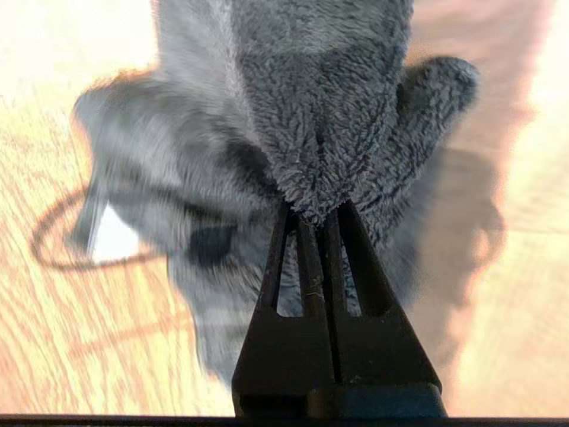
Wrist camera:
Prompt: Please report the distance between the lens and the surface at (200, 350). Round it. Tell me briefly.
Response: About 9 inches.

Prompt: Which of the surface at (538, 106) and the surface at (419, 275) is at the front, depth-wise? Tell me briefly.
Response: That's the surface at (538, 106).

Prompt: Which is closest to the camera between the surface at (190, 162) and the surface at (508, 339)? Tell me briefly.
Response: The surface at (190, 162), I think.

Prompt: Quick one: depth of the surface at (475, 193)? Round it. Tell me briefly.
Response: The camera is 7 inches from the surface at (475, 193).

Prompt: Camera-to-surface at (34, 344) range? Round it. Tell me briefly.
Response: Depth: 10 inches.

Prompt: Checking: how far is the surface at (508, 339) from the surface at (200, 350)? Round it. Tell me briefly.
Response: Roughly 7 inches.

